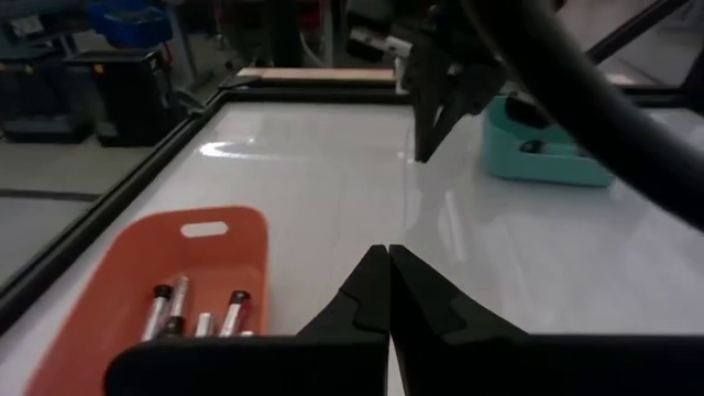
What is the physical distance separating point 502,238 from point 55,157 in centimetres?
268.2

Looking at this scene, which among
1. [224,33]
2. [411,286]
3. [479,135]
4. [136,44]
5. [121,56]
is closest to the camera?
[411,286]

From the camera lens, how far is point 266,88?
605mm

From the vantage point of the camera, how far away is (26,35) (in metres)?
2.880

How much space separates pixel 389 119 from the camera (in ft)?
1.744

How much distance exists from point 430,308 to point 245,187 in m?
0.356

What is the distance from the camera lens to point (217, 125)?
0.521 m

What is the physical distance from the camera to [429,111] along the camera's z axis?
26.3cm

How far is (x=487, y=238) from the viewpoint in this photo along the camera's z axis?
0.327 m

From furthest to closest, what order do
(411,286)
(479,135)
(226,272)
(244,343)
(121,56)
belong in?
1. (121,56)
2. (479,135)
3. (226,272)
4. (411,286)
5. (244,343)

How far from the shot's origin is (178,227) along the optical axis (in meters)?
0.279

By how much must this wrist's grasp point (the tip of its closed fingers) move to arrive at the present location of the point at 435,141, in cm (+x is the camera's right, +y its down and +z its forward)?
(5.0, -6.4, 15.5)

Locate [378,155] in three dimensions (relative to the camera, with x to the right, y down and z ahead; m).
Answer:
(0.031, -0.057, 0.446)

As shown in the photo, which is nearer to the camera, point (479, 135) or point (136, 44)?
point (479, 135)

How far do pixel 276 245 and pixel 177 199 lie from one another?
0.453 feet

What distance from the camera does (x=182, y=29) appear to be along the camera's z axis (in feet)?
9.546

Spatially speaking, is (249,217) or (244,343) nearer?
(244,343)

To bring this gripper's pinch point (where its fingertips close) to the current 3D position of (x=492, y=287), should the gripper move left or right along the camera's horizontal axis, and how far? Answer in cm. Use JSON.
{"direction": "right", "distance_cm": 10.0}

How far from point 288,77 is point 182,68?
9.709 feet

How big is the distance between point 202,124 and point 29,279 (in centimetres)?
30.1

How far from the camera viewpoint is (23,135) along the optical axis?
230.7 centimetres

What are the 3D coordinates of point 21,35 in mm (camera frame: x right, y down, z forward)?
(-2669, -1328, 2837)

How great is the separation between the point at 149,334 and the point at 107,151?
95.98 inches

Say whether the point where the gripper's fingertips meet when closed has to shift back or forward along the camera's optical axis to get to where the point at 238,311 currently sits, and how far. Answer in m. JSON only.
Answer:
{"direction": "forward", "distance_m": 0.142}

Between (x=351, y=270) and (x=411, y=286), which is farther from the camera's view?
(x=351, y=270)

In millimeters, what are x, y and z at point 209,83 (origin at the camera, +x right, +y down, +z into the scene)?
(-1252, -1023, 3064)

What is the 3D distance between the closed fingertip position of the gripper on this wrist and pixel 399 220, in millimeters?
241
